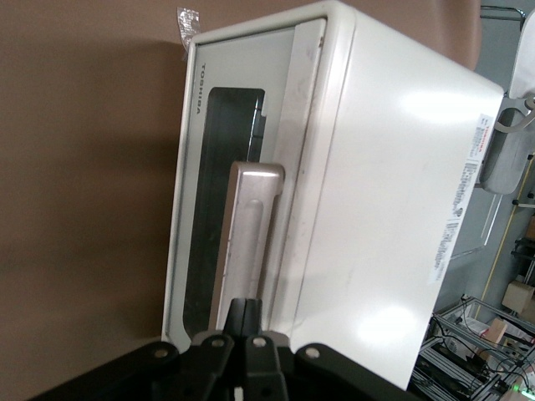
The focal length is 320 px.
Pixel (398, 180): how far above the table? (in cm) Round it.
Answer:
21
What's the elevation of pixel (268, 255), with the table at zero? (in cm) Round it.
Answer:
20
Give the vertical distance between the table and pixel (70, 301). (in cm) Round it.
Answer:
0
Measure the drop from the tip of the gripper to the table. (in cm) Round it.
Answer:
22
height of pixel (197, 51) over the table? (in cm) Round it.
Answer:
3
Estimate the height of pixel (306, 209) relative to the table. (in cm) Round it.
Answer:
21
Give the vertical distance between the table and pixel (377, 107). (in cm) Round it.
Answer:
21
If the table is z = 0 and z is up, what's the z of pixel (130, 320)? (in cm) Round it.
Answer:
0
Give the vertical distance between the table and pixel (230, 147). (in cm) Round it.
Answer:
12
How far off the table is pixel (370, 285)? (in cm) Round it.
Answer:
21
